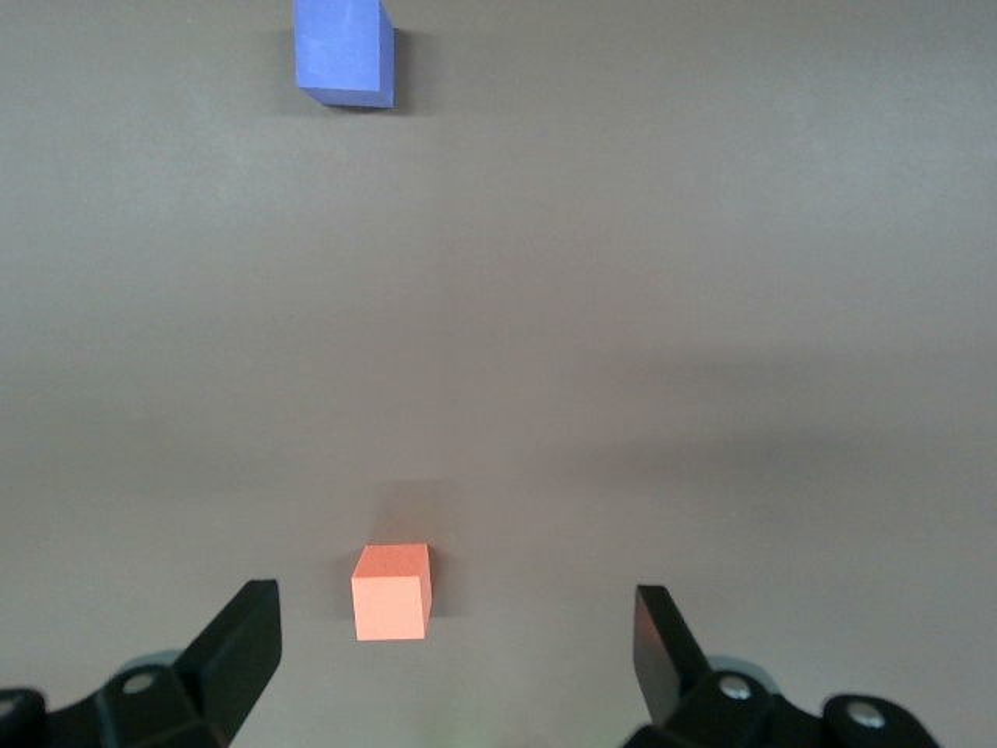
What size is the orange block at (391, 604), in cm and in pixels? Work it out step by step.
Physical span ≈ 8.1 cm
Opposite edges: (391, 546), (391, 639)
Span in the image = 639 - 546 = 93 px
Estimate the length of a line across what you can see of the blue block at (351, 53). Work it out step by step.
Physical span ≈ 6.9 cm
Opposite edges: (296, 53), (393, 53)
Span in the image = 393 - 296 = 97 px
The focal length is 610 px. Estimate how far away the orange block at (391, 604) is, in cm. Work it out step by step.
Depth = focal length * physical span / span in the image = 610 * 8.1 / 93 = 53.1 cm
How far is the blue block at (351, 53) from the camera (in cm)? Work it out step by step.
Depth = focal length * physical span / span in the image = 610 * 6.9 / 97 = 43.4 cm
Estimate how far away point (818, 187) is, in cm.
49.9
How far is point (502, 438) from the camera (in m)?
0.546
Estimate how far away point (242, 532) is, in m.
0.564
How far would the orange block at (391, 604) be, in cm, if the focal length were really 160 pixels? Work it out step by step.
Depth = focal length * physical span / span in the image = 160 * 8.1 / 93 = 13.9 cm
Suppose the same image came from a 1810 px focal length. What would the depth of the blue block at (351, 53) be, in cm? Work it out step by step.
Depth = focal length * physical span / span in the image = 1810 * 6.9 / 97 = 128.8 cm
